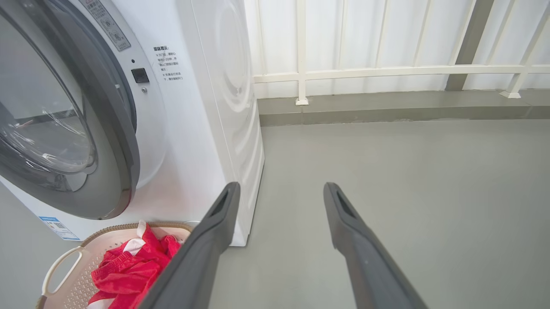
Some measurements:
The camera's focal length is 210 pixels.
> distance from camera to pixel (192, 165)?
I'd say 0.408m.
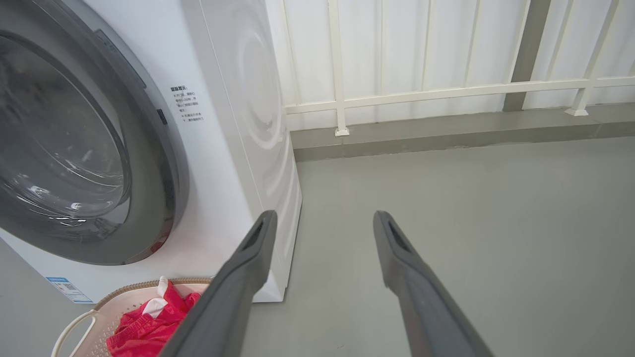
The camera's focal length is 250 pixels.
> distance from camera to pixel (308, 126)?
I'd say 1.278m.
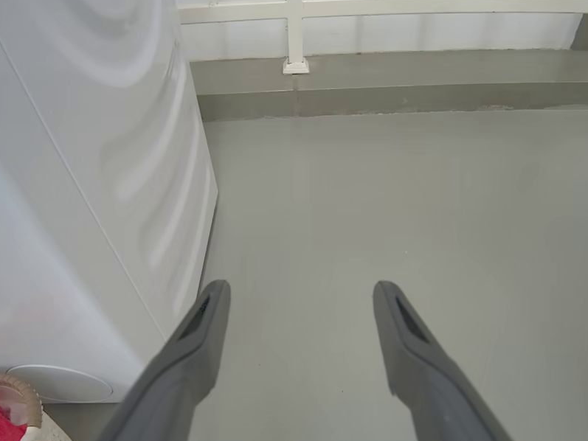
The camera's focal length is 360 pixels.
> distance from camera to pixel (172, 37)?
I'd say 0.485m.
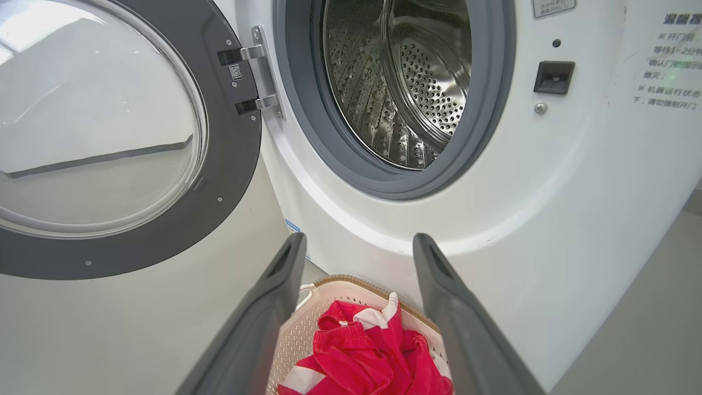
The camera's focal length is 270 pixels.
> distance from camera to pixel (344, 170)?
I'd say 0.432m.
